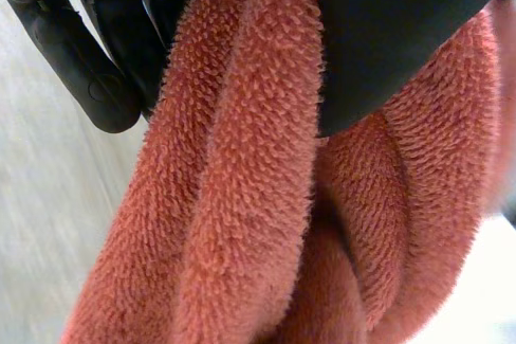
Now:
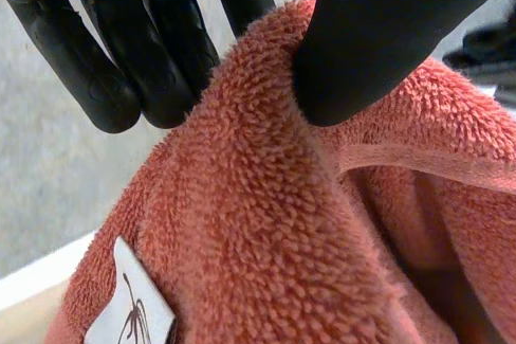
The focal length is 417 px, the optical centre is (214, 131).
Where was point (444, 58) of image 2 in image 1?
[508, 216]
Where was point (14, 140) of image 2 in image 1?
out of view
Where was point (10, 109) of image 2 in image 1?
out of view
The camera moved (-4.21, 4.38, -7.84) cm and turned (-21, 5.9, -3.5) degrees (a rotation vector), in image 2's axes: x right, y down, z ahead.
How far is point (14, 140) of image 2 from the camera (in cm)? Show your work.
In image 1: out of view, so can't triangulate
Depth by eye ≈ 64.0 cm
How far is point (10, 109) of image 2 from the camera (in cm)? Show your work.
In image 1: out of view, so can't triangulate
Depth by eye ≈ 63.1 cm
